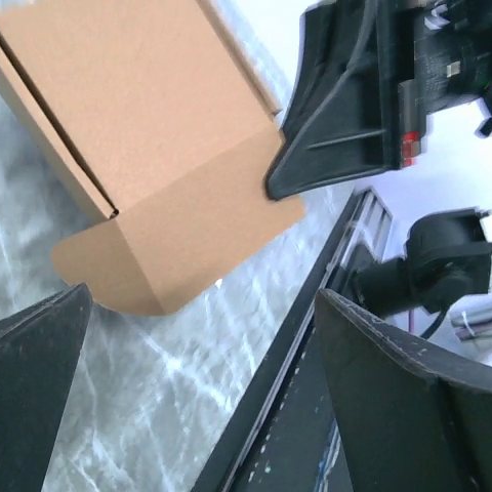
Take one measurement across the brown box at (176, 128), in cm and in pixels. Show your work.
Actual size: about 11.8 cm
Edges: (56, 171), (269, 96)
Apparent size = sqrt((269 - 56)^2 + (171 - 96)^2) = 226 px
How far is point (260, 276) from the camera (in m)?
0.372
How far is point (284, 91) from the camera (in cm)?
62.1
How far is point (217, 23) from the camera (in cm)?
21.5
